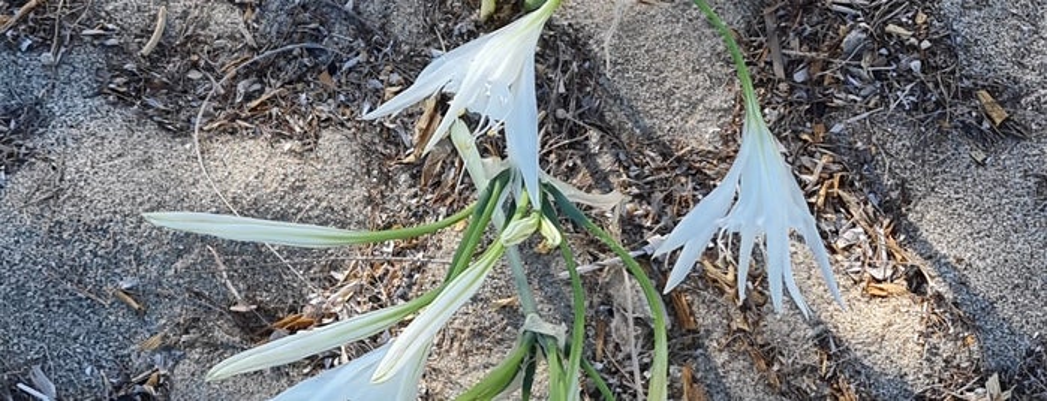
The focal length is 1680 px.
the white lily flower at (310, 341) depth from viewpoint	61 centimeters
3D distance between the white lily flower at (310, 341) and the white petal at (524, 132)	11 centimeters
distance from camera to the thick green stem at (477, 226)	66 centimeters
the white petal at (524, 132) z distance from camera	63 centimeters
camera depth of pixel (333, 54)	85 centimeters
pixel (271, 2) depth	85 centimeters
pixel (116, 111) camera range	83 centimeters
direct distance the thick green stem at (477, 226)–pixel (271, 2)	24 centimeters
